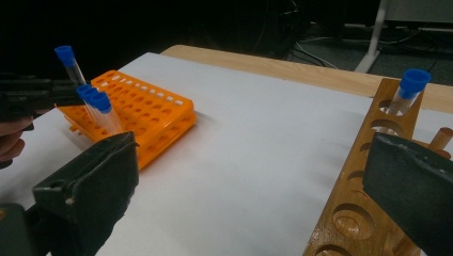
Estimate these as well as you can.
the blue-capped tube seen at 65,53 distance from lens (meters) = 0.26
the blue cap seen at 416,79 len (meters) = 0.02
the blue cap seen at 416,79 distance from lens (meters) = 0.17
